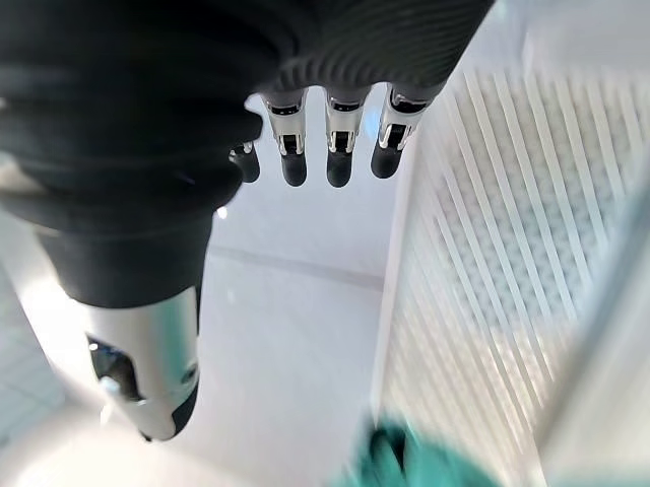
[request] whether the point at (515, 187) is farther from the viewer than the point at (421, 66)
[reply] yes
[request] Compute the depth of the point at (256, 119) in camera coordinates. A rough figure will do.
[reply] 3 inches.
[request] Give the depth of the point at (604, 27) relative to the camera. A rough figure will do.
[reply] The point at (604, 27) sits about 8 inches away.
